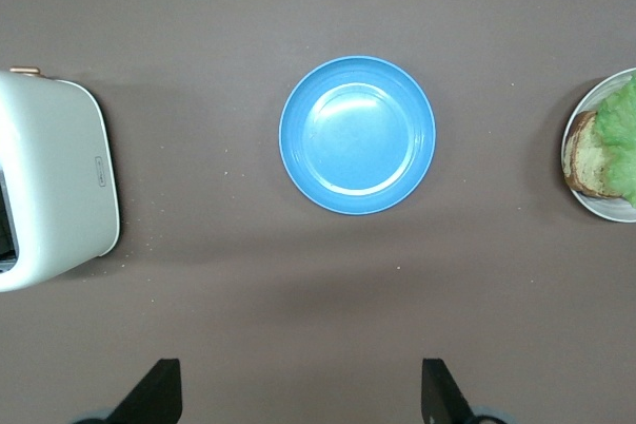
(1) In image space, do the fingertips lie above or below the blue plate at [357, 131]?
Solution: Below
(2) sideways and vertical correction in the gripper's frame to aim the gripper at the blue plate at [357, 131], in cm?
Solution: Right by 4.7cm and up by 13.5cm
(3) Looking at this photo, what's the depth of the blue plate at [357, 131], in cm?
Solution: Approximately 53.1cm
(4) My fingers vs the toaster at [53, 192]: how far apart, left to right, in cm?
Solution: Left by 27.4cm
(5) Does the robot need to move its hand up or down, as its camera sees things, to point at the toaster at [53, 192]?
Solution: Up
